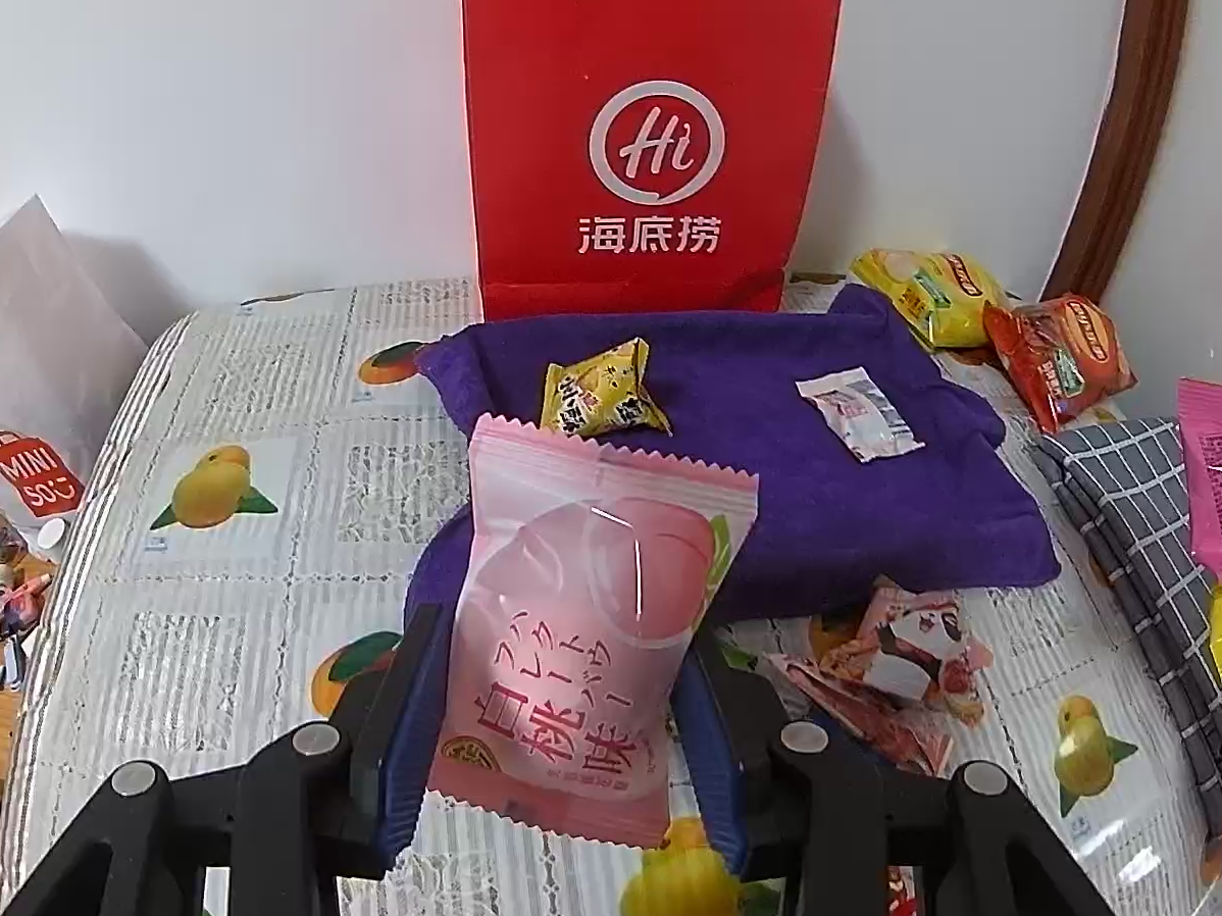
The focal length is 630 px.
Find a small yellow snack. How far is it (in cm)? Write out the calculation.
Position in the image: (598, 394)
Edges: (540, 416), (644, 387)
Size in the image = √((644 - 540)² + (416 - 387)²) = 108 px
Actual size ≈ 6.5 cm
Distance = focal length × actual size / size in the image = 630 × 6.5 / 108 = 37.9 cm
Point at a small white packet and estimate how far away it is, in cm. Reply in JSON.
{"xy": [859, 412], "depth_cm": 37.9}
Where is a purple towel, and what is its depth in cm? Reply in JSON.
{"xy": [728, 375], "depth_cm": 42.2}
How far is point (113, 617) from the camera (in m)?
0.283
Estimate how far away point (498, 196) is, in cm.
36.2
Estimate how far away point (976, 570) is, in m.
0.299
